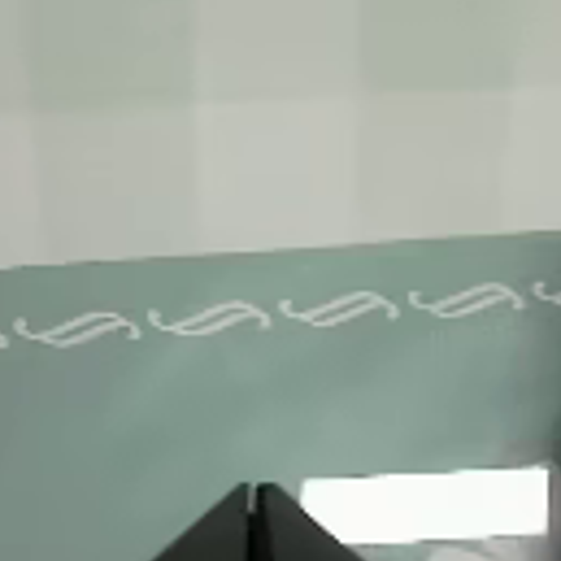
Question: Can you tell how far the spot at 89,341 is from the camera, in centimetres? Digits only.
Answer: 28.0

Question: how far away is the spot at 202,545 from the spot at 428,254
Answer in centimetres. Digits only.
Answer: 14.7

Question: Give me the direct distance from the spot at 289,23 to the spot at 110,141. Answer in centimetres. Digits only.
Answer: 5.4

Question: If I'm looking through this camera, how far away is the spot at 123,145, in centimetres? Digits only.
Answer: 25.8

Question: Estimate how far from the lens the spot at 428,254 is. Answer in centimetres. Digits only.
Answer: 28.5

